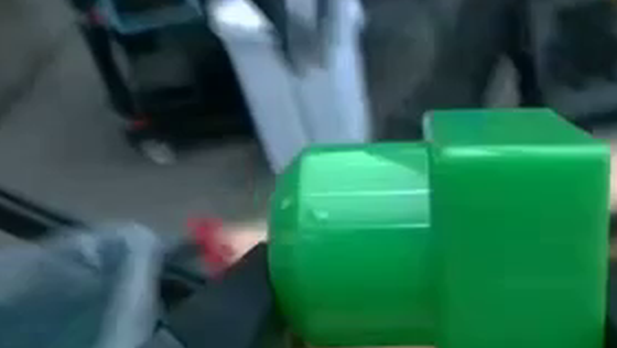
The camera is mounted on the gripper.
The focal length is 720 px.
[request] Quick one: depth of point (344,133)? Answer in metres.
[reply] 2.28 meters
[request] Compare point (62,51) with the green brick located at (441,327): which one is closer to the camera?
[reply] The green brick located at (441,327)
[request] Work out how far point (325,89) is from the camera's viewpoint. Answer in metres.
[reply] 2.20 meters
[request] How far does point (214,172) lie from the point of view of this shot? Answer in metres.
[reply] 2.45 meters
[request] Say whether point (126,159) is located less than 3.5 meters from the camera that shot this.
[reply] Yep
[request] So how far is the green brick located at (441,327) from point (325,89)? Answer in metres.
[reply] 2.14 meters
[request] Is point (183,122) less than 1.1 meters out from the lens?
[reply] Nope
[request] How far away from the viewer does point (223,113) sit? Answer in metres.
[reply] 2.57 meters
